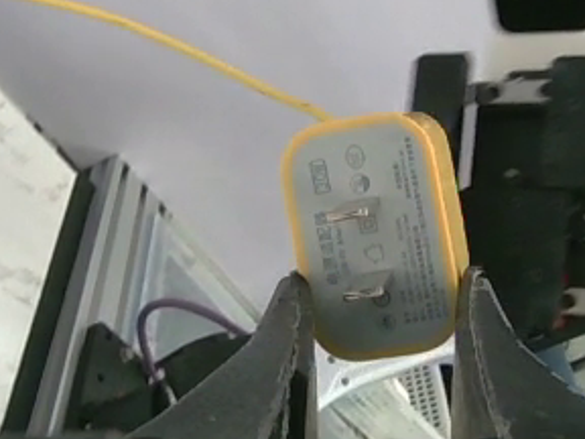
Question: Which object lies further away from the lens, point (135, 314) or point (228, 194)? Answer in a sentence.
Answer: Point (228, 194) is further.

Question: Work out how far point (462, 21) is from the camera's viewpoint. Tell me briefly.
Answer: Close to 71 cm.

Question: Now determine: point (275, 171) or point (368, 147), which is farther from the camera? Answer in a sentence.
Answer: Point (275, 171) lies farther out.

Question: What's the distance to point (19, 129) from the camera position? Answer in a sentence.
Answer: I'd estimate 67 cm.

